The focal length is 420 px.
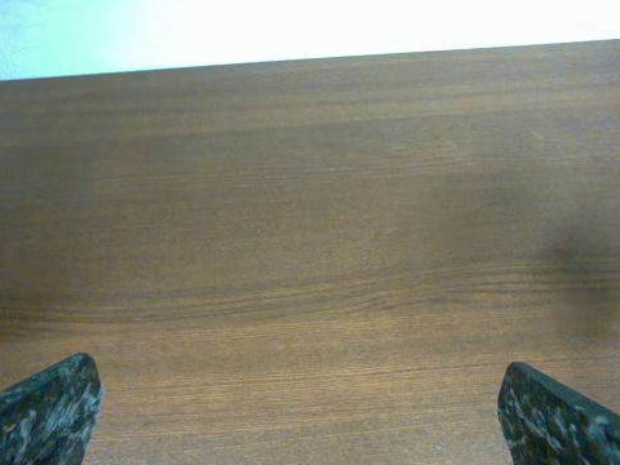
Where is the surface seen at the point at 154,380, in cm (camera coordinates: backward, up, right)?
(-38.6, -13.7, -14.4)

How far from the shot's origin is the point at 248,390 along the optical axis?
0.380 metres

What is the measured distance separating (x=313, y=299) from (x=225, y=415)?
13.6cm

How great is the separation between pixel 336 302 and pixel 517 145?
326 millimetres

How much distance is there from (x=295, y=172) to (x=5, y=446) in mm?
471

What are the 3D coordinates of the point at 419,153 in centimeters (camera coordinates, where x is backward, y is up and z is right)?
(-53.7, 10.1, 13.9)

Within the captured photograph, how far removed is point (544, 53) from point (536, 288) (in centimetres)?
42.4

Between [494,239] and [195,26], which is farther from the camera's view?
[195,26]

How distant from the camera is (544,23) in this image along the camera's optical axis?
63.9 centimetres

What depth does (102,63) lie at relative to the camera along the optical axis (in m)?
0.632

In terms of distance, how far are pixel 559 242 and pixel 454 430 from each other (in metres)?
0.243

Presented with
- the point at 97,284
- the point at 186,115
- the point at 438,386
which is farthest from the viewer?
the point at 186,115

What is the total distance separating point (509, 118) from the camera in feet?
1.873

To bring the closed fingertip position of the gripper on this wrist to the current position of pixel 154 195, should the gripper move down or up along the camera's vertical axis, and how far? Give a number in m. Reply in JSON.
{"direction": "up", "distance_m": 0.078}

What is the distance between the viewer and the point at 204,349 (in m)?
0.401

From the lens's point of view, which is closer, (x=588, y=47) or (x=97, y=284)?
(x=97, y=284)

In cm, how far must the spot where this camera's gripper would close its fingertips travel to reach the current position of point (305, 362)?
31.1

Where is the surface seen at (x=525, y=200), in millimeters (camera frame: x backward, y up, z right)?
(-492, 37, 253)

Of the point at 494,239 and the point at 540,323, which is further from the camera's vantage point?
the point at 494,239

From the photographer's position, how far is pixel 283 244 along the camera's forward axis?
464 mm

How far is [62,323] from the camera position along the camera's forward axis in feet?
1.371

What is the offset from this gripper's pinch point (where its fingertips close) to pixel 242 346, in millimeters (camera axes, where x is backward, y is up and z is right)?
(-307, -76, -64)

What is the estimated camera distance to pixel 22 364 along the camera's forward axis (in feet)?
1.299

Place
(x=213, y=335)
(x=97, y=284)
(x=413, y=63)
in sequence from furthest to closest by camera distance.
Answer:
(x=413, y=63)
(x=97, y=284)
(x=213, y=335)

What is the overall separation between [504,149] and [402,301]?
0.861 feet

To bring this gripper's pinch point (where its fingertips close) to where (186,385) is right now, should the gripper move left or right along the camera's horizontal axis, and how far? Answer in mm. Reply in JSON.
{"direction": "left", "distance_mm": 112}

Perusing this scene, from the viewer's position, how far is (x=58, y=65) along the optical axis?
627mm
